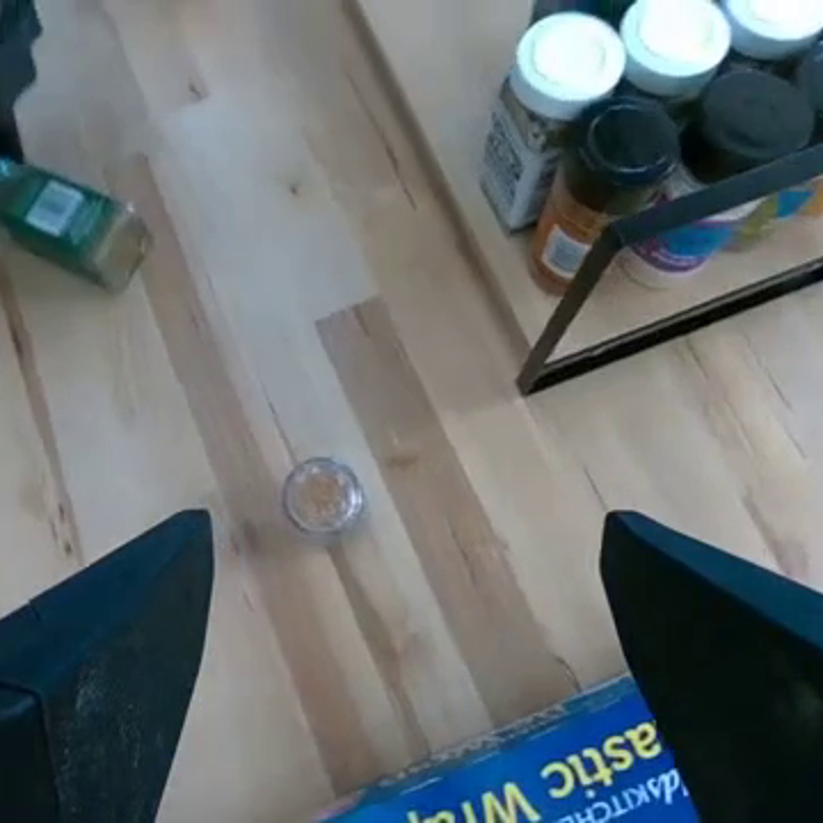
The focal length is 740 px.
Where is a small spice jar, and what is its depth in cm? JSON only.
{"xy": [618, 163], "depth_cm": 29.7}
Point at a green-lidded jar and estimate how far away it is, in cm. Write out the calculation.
Location: (65, 220)
Endpoints: (36, 255), (72, 181)
Apparent span = √((72 - 36)² + (255 - 181)²) = 82 px
Actual span ≈ 4.9 cm
Depth = focal length · actual span / apparent span = 740 · 4.9 / 82 = 44.2 cm
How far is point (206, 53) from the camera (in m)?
0.509
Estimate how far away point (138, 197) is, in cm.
47.9
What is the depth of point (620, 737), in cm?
32.7
